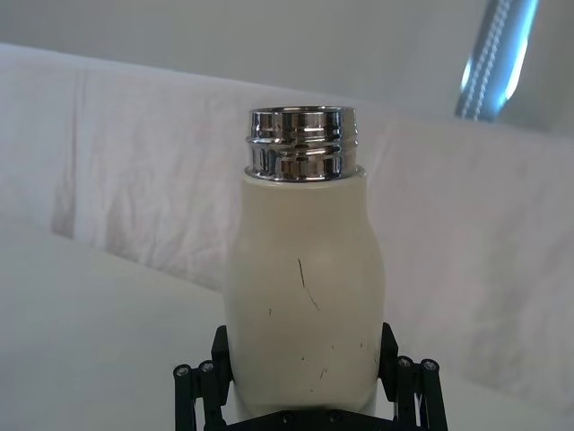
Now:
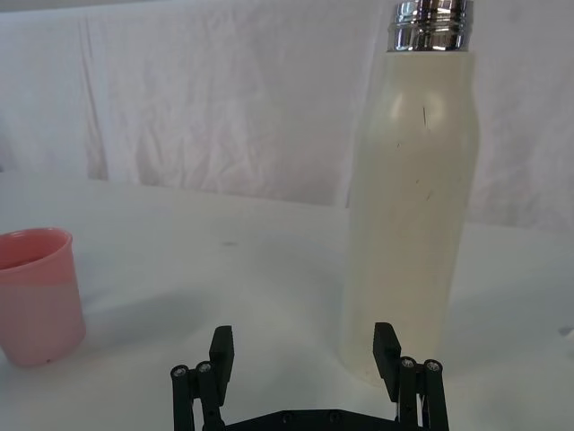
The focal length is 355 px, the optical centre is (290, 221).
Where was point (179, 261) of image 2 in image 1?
[113, 389]
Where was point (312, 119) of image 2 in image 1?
hidden
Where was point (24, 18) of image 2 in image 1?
[22, 55]
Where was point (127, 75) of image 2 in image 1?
[115, 133]
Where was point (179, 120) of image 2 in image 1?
[161, 190]
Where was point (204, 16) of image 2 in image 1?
[206, 95]
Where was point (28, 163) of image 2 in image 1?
out of view
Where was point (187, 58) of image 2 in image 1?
[181, 131]
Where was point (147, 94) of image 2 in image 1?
[132, 156]
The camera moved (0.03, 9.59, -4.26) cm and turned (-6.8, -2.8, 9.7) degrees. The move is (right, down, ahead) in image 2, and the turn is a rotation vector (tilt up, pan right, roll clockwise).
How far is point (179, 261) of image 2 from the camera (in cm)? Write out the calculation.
In image 1: (113, 389)
Lens distortion: small
Without the rotation = (113, 389) rotated by (6.8, 2.8, -9.7) degrees = (167, 361)
Disparity in y = 361 - 261 = 100 px
Pixels from centre = 361 - 221 = 140 px
Depth = (focal length · move down - pixels from centre · move ahead) / disparity = (355 · 9.59 - 140 · (-4.26)) / 100 = (3404.45 - (-596.4)) / 100 = 4000.85 / 100 = 40.0 cm
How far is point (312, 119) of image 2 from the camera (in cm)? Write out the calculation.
In image 1: hidden, so can't triangulate
Depth ≈ 56.7 cm
